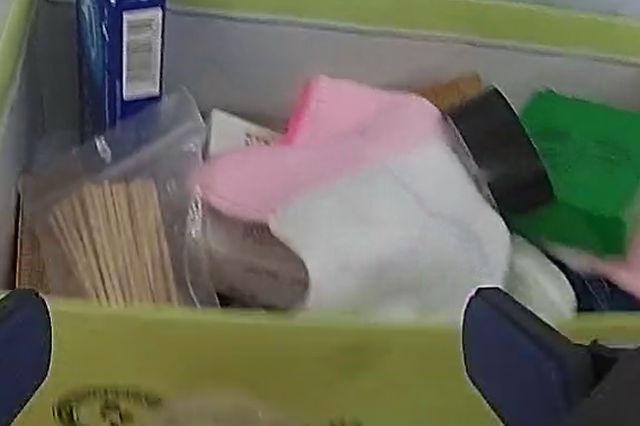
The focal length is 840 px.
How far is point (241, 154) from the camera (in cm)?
25.8
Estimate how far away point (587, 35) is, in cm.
33.7
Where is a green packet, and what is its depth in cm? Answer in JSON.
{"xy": [594, 171], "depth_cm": 26.9}
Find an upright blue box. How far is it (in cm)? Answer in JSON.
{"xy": [120, 35], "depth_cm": 26.4}
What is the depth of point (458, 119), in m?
0.265
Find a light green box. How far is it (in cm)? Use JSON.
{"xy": [377, 372], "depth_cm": 21.1}
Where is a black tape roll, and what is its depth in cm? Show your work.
Position in the image: (503, 151)
Endpoints: (466, 98), (530, 213)
Size in the image = sqrt((530 - 466)**2 + (213 - 98)**2) = 132 px
Physical size ~ 4.3 cm
Distance from the camera = focal length * physical size / size in the image = 840 * 4.3 / 132 = 27.4 cm
